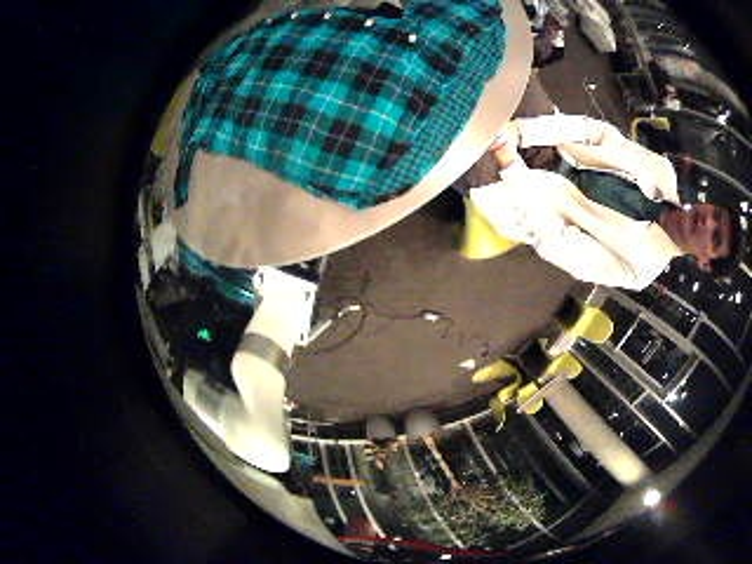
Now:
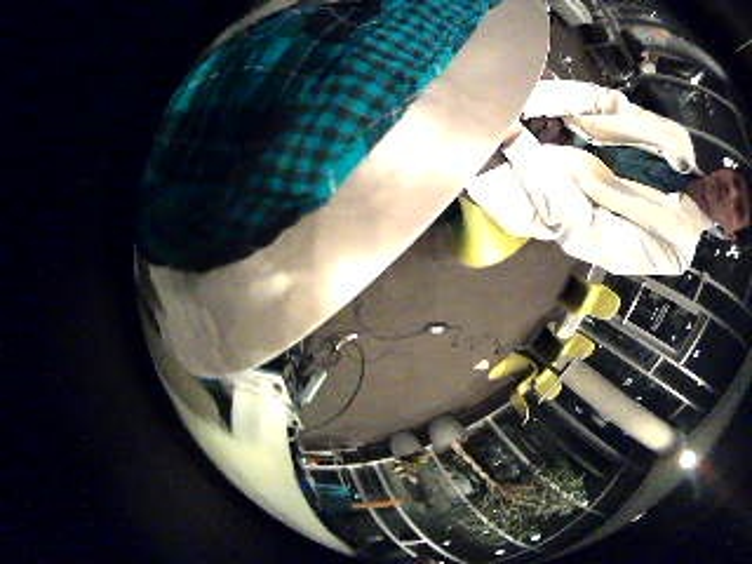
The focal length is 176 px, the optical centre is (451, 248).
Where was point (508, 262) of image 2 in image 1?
[508, 269]
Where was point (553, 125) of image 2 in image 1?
[546, 151]
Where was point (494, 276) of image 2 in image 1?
[493, 279]
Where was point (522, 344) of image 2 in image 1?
[511, 353]
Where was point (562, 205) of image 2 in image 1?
[537, 217]
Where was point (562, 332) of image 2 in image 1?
[553, 350]
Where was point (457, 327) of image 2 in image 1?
[449, 320]
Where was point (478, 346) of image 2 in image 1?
[467, 344]
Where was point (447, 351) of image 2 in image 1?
[437, 342]
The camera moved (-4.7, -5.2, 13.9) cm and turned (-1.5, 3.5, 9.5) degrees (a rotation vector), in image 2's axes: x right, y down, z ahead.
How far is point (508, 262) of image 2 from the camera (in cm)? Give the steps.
In image 1: (508, 269)
Lens distortion: small
Corrected for the turn = (508, 269) rotated by (1.5, -3.5, -9.5) degrees = (499, 255)
Shift in x = 499 - 508 = -9 px, too small to triangulate
Estimated depth ≈ 136.9 cm
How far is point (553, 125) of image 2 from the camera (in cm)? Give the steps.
In image 1: (546, 151)
Lens distortion: too large to triangulate
Estimated depth ≈ 38.1 cm
